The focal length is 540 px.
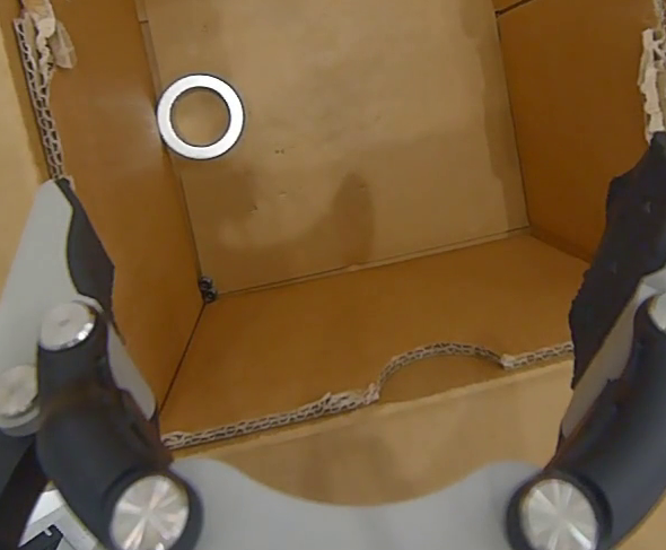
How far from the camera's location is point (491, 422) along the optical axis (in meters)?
0.218

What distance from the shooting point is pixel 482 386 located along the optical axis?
21.9 centimetres

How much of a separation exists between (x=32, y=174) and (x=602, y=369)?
17.5 centimetres

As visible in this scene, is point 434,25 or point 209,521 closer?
point 209,521

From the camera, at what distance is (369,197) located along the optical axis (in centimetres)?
34.6

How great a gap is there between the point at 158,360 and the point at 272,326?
6.7 centimetres

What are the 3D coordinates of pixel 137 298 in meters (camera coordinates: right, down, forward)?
(-0.083, 0.009, 0.237)

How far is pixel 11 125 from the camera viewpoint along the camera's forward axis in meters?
0.172

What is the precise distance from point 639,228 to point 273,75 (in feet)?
0.896

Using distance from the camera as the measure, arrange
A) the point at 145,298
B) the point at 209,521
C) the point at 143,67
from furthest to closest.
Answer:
the point at 143,67
the point at 145,298
the point at 209,521

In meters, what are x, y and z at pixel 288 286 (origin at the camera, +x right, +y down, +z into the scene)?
(-0.032, 0.007, 0.357)

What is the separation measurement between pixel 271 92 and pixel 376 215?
0.102 m

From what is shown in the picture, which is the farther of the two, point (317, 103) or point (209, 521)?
point (317, 103)

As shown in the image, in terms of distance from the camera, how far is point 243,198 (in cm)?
34.0

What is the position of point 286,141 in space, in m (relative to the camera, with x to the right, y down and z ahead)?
(-0.033, -0.081, 0.332)

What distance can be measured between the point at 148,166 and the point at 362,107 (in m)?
0.132

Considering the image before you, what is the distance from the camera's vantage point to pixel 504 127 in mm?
341

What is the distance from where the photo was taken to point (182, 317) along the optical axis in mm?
297

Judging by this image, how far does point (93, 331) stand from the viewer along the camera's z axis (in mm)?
89

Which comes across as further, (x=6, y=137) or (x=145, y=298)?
(x=145, y=298)

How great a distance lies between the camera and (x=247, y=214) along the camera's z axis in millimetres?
343

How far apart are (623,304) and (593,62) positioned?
195 mm

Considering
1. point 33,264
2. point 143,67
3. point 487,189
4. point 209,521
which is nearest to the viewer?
point 209,521
